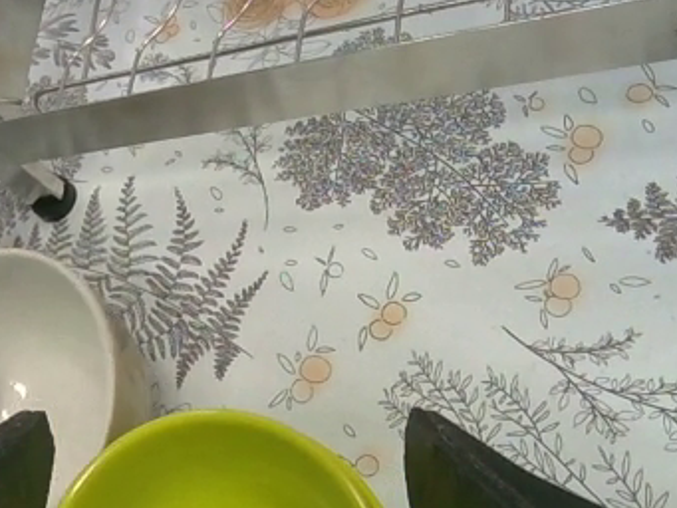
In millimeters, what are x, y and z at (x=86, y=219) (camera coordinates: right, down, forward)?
(-123, -17, 372)

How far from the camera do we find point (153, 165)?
37.2cm

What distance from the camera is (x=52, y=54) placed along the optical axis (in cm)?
43.2

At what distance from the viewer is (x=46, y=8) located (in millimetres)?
451

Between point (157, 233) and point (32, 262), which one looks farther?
point (157, 233)

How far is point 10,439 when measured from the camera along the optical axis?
11.8cm

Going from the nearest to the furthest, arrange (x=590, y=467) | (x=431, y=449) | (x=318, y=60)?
(x=431, y=449)
(x=590, y=467)
(x=318, y=60)

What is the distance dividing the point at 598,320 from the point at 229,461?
0.134 m

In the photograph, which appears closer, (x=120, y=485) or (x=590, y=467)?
(x=120, y=485)

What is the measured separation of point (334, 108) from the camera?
0.985ft

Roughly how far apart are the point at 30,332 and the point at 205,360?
0.073 meters

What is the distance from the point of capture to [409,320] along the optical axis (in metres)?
0.298

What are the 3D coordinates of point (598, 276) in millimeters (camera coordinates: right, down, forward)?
(89, 9, 283)

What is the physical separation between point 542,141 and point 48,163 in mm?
242

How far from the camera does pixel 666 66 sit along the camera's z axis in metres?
0.310

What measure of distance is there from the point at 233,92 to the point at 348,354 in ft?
0.355

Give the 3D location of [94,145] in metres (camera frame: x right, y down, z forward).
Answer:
(-0.106, -0.047, 0.332)

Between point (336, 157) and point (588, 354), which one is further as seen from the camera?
point (336, 157)

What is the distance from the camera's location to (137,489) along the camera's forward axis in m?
0.238

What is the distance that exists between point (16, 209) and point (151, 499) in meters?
0.210

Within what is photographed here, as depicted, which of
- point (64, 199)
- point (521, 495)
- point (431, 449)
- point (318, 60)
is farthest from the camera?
point (64, 199)

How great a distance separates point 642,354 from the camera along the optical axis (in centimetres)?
26.8

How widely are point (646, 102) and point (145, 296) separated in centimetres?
21.2
